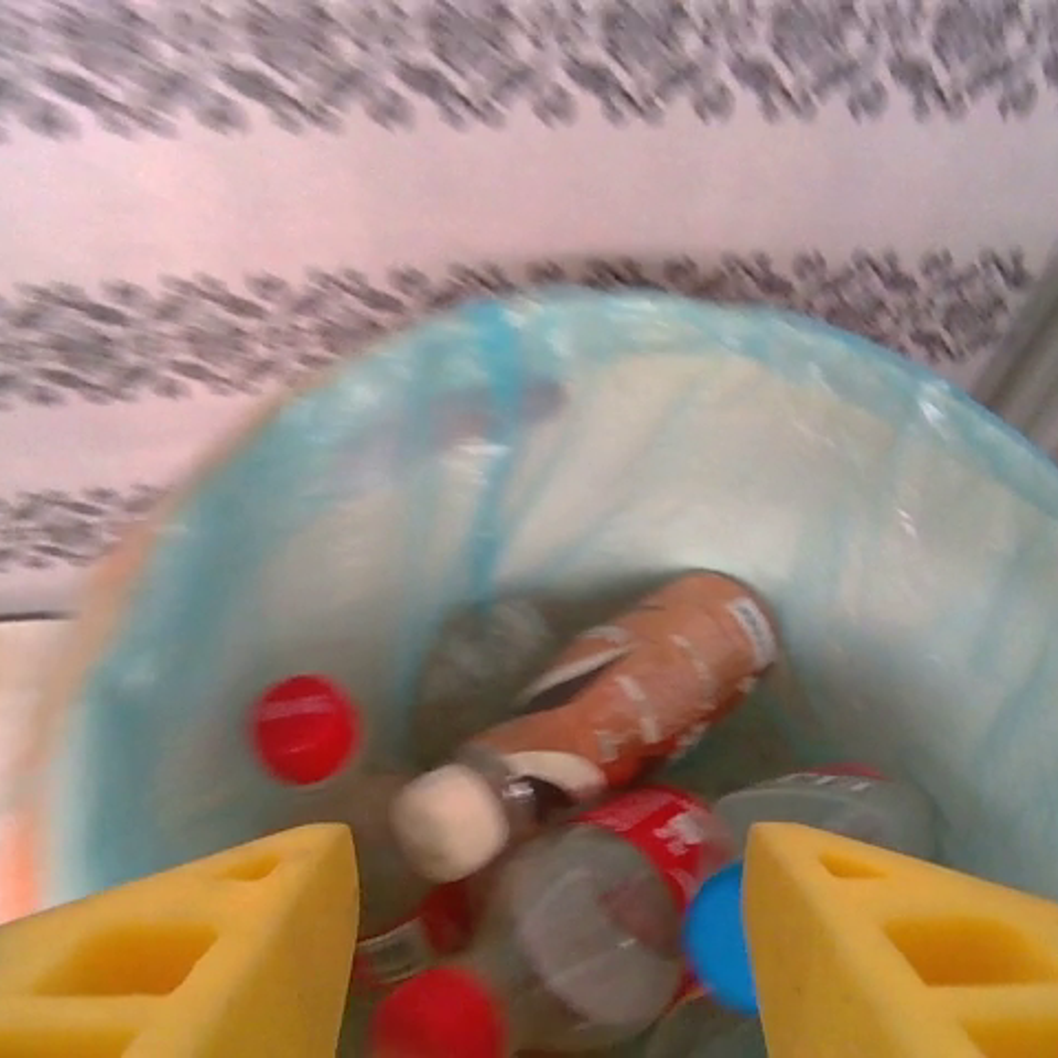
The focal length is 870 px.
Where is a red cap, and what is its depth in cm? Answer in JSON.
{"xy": [307, 717], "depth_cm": 24.9}
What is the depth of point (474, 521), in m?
0.315
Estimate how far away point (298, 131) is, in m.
0.315
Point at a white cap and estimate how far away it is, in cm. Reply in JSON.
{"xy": [448, 816], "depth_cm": 25.9}
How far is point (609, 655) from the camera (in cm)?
31.0
